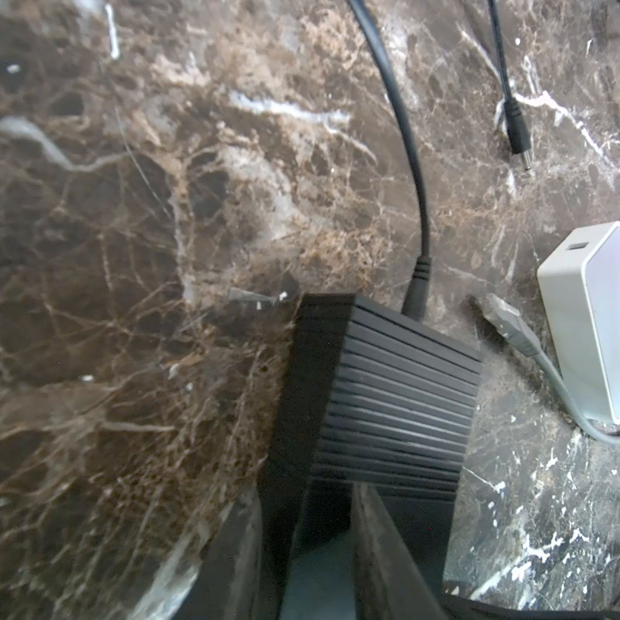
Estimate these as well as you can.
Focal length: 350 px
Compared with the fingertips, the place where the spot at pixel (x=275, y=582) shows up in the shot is lower.
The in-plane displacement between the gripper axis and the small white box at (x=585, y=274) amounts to 6.1 in right and 0.8 in up.
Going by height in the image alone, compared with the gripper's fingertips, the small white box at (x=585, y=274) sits higher.
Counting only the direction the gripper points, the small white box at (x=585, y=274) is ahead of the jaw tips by 4.4 in.
